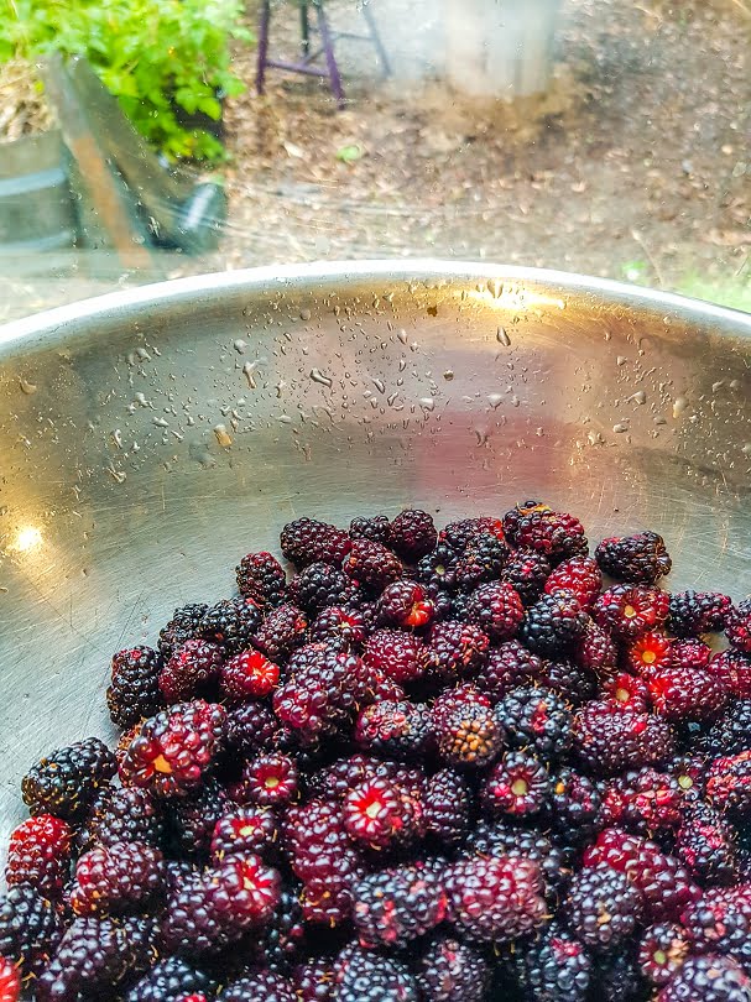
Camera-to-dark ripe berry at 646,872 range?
329 millimeters.
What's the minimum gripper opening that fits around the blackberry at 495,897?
20 millimeters.
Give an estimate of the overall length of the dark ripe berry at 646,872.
28 millimeters.
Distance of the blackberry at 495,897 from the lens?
313 millimeters.
